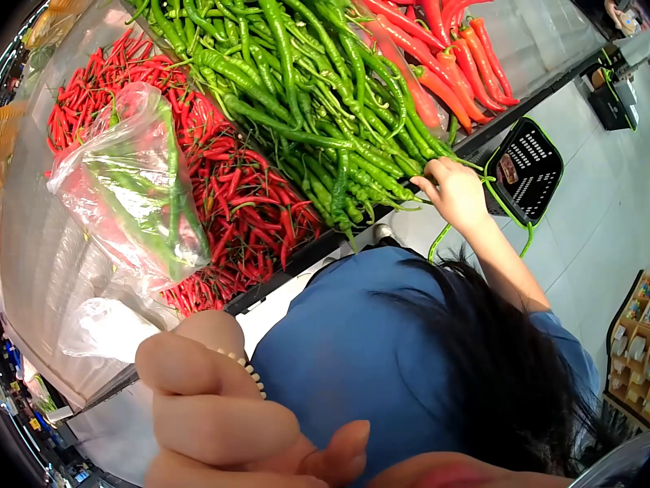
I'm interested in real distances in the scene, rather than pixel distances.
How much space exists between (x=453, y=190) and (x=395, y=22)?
12.52 inches

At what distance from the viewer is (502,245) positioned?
29.1 centimetres

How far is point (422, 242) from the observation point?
1274mm

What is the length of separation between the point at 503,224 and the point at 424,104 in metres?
1.049

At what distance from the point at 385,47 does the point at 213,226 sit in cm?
44.0

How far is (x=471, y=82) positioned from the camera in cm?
35.8

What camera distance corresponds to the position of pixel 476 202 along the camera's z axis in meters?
0.298

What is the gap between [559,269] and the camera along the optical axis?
3.499ft

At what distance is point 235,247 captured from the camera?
0.402 m

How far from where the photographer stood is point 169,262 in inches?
13.14

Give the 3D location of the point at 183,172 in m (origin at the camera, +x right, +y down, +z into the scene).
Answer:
(-0.209, -0.104, 0.315)

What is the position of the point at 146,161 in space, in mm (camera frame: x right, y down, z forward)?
(-236, -106, 254)

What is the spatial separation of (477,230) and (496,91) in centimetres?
34.7

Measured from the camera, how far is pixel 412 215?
127.7cm

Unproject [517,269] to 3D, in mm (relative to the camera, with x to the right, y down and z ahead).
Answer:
(275, 40, 280)

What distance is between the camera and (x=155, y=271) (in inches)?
13.61

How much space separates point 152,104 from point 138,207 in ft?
0.482

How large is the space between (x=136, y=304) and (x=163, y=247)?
13.92 inches
